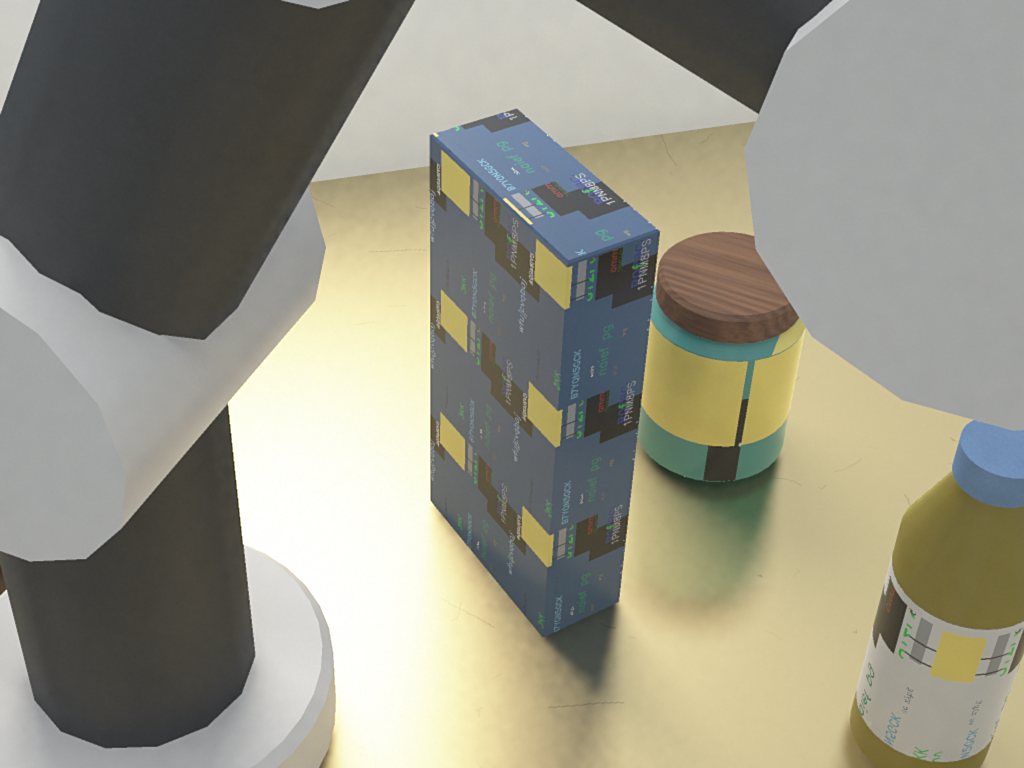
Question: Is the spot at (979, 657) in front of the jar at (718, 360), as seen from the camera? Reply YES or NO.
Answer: YES.

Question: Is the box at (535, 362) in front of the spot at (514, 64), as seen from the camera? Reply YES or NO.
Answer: YES.

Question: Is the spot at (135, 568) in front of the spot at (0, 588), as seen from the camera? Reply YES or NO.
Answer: YES.

